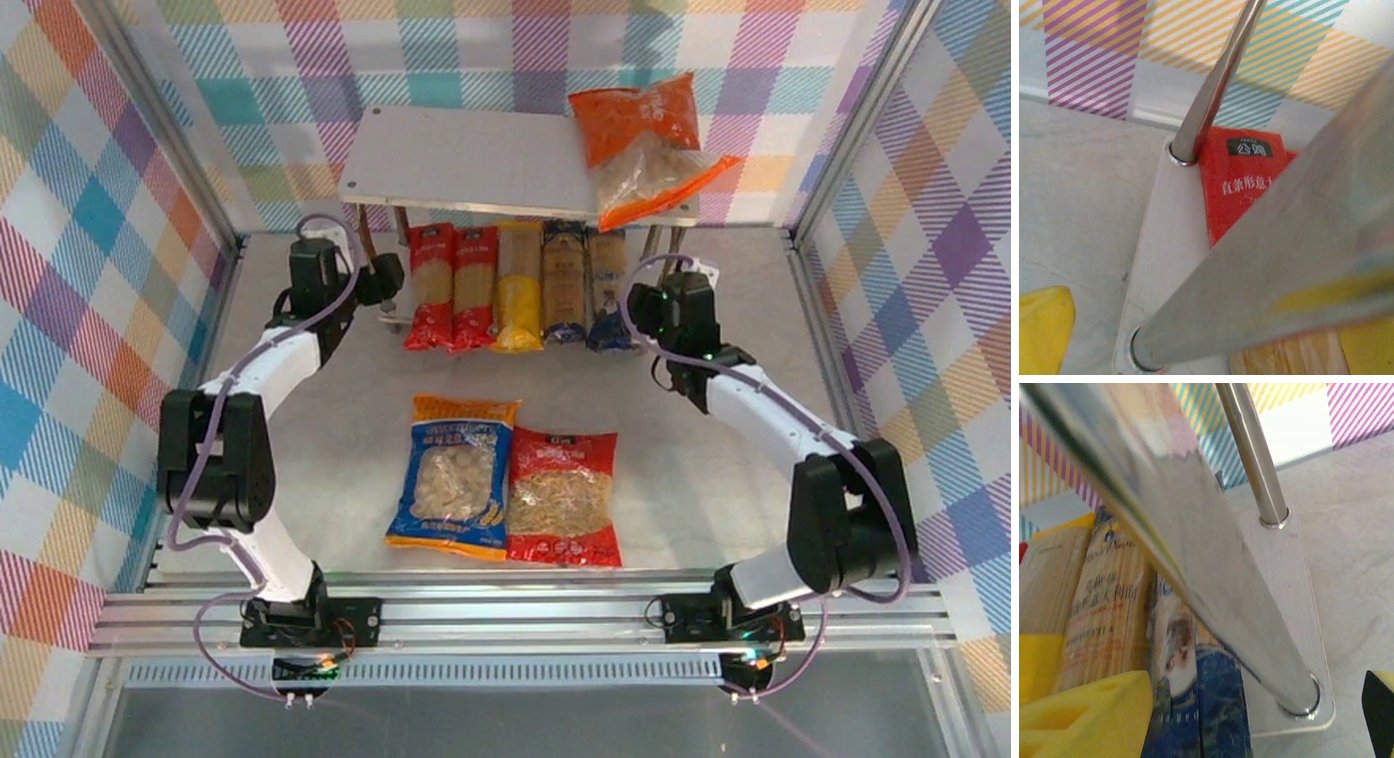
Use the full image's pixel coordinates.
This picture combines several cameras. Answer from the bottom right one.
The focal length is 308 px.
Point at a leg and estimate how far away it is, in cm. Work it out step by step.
Pixel: (1255, 457)
Endpoints: (1241, 456), (1267, 448)
Size in pixels = sqrt((1267 - 1241)^2 + (456 - 448)^2) = 27 px
True size ≈ 2.0 cm
Depth = focal length * true size / size in pixels = 308 * 2.0 / 27 = 22.8 cm
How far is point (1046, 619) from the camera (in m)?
0.263
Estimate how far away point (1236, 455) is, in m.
0.409
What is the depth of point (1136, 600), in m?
0.245
